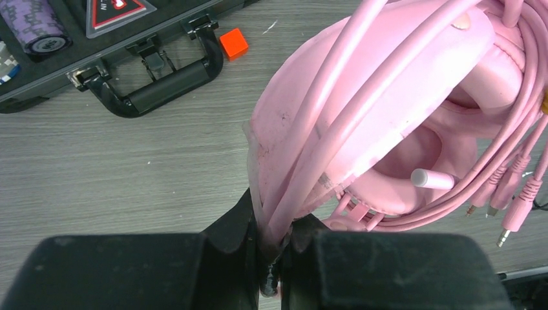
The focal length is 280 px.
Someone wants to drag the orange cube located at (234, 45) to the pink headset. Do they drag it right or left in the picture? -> right
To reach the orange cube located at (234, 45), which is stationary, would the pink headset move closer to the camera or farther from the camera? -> farther
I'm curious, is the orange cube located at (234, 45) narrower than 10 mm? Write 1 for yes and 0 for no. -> 0
